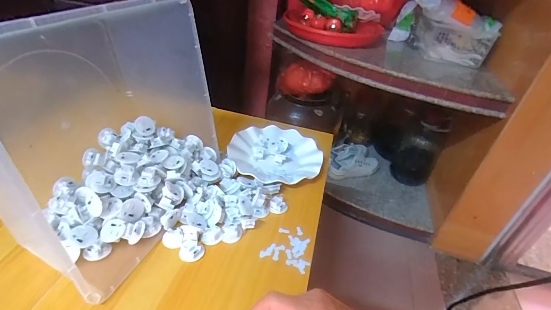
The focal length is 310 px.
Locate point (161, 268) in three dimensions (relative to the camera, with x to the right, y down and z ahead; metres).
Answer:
(-0.150, 0.148, 0.408)

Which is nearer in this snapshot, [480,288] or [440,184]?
[480,288]

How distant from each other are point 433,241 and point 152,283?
40.70 inches

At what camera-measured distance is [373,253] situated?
1110 mm

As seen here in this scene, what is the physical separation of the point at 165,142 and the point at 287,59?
80.3 centimetres

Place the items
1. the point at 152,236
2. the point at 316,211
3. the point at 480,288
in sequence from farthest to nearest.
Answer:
the point at 480,288
the point at 316,211
the point at 152,236

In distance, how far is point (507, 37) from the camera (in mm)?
887

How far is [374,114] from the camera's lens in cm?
140.4

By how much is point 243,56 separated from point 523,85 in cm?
96.4

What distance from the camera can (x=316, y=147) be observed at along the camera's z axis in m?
0.645

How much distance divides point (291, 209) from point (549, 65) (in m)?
0.714

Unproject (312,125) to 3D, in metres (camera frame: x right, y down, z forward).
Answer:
(0.159, -0.129, 1.340)

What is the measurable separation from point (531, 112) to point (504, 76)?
0.458ft

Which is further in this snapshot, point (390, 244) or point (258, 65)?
point (258, 65)

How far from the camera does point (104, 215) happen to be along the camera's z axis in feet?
1.408

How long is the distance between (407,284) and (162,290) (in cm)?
88.1

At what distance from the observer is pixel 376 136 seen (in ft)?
4.854

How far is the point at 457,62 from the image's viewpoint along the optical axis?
95.5cm

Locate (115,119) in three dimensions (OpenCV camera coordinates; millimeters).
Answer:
(-266, -59, 519)

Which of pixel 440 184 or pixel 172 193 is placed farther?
pixel 440 184

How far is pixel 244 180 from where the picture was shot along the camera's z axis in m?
0.539

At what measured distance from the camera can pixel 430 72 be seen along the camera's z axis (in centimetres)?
95.7

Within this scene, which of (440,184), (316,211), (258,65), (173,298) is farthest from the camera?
(258,65)
